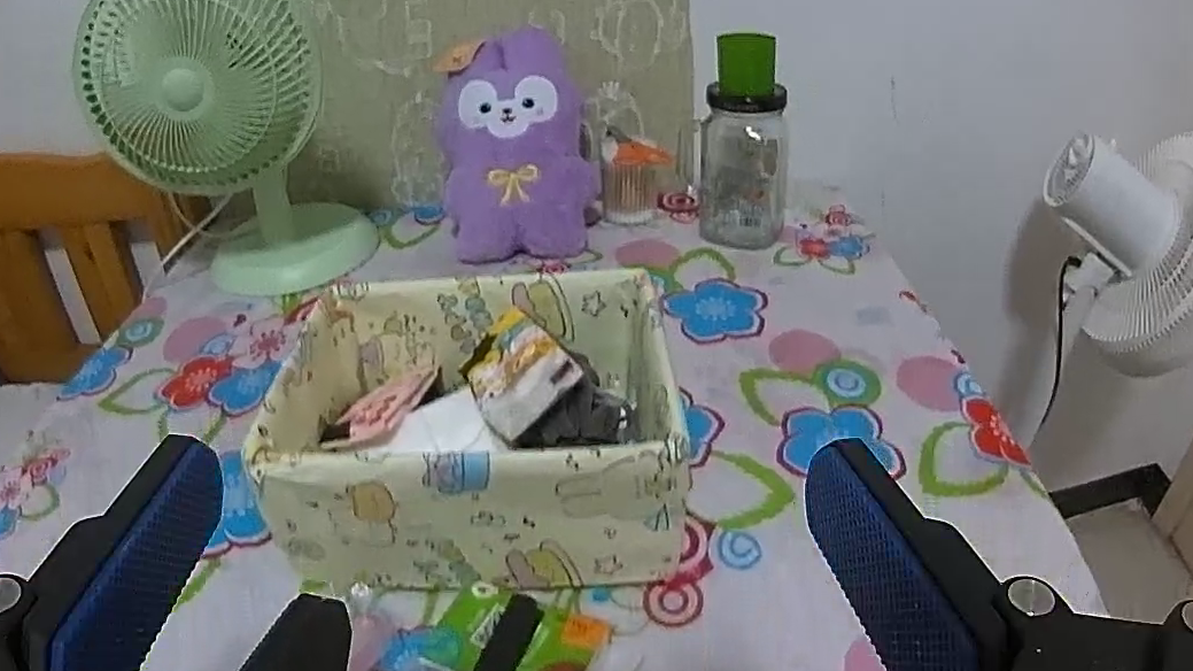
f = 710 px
Query: depth check: moving the purple plush to the cream patterned fabric box near (x=473, y=518), does it go closer to the camera or farther from it?
Result: closer
Query: Quick check: is the purple plush more than 0.3 meters wide?
Result: no
Query: Which vertical direction in the frame gets the cream patterned fabric box near (x=473, y=518) over to the purple plush?
Result: up
